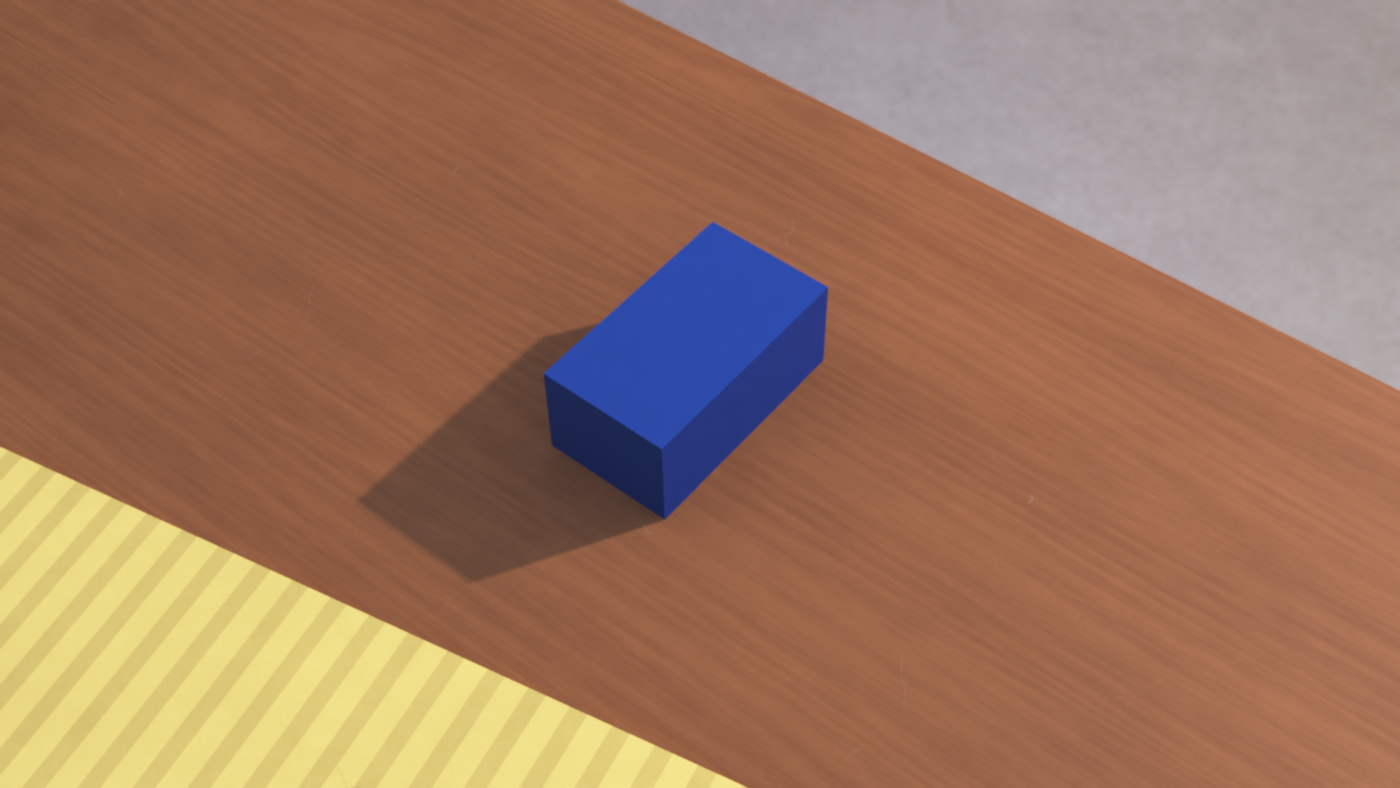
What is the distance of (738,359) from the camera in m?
0.398

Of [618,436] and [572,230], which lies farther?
[572,230]

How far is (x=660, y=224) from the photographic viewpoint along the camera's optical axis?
46.0 cm

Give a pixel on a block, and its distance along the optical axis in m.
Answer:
(686, 368), 0.397 m

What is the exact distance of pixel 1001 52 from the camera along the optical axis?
1.605 metres

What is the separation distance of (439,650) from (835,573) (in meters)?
0.085

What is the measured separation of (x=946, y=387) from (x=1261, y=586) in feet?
0.272

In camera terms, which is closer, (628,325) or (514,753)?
(514,753)

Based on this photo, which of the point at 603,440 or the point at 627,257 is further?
the point at 627,257

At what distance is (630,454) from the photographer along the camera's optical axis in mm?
394

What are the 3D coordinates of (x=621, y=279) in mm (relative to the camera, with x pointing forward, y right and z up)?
(448, -19, 28)

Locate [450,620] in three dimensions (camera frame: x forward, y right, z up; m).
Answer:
(0.387, -0.052, -0.047)

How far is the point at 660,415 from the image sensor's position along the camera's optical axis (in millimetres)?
389

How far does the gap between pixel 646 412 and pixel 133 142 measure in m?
0.178

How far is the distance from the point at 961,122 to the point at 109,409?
120.3 centimetres

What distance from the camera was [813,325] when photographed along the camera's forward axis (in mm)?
416

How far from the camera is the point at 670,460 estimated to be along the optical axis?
0.389 metres

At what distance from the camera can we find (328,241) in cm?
45.7
